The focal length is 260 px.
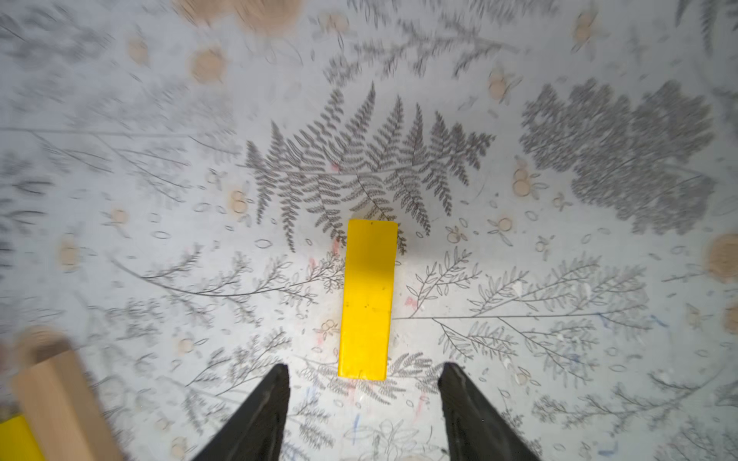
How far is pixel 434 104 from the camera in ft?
0.535

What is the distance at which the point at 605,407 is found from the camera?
173 mm

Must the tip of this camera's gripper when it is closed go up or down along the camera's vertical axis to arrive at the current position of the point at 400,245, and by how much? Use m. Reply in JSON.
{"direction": "up", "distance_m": 0.041}

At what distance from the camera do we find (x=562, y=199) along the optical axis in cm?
16.6

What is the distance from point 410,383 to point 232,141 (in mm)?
187

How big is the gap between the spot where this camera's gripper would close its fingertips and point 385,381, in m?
0.089

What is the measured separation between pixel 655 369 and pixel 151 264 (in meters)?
0.338

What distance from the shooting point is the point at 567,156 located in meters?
0.164

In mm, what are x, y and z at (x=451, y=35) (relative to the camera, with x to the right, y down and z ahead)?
(54, -113, 161)

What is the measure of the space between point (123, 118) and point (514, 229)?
0.259 meters

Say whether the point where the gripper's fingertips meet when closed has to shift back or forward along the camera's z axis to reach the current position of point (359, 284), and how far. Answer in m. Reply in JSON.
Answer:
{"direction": "forward", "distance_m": 0.059}

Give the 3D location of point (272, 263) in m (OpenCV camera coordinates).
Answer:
(-0.061, 0.020, 0.169)

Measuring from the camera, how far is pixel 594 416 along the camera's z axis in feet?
0.567

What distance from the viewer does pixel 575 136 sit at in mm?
164

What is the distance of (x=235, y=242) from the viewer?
16.8cm

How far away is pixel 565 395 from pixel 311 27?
0.910 feet

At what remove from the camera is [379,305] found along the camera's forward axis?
0.507 ft

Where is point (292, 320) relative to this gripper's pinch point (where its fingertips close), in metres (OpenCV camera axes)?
(-0.049, 0.005, 0.075)

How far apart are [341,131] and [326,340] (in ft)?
0.416

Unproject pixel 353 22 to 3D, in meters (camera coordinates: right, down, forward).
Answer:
(-0.007, -0.120, 0.161)

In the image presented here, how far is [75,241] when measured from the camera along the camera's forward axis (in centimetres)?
16.8

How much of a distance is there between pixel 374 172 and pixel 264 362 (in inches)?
5.41
